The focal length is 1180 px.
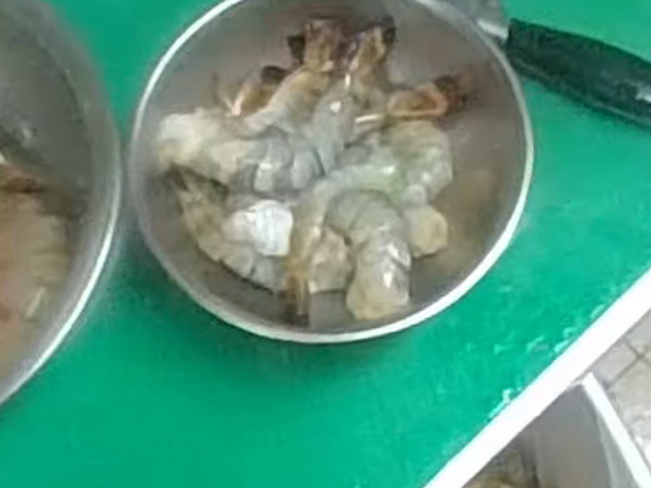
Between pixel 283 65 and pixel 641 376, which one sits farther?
pixel 641 376

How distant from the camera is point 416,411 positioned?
551 mm

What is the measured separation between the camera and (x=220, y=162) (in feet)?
1.69

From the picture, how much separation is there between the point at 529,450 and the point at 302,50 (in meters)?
0.59

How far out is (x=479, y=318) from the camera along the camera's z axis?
549 mm

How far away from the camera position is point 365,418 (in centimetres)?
55.4

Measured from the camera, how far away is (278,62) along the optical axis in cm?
57.7

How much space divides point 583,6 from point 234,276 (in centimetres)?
23.3

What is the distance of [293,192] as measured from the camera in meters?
0.53

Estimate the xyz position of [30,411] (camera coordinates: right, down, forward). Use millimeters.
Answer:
(-132, 75, 540)

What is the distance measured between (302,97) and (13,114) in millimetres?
139

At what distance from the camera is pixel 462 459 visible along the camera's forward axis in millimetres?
548

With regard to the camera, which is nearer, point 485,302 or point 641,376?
point 485,302

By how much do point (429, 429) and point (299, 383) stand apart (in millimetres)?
65

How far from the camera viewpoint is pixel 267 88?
0.57m

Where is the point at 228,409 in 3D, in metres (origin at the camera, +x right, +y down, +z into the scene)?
(-0.045, 0.077, 0.555)

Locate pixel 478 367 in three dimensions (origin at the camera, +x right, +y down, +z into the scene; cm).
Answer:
(7.1, 5.8, 54.8)

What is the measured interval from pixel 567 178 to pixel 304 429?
173mm

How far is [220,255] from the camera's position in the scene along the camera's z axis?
0.54 meters
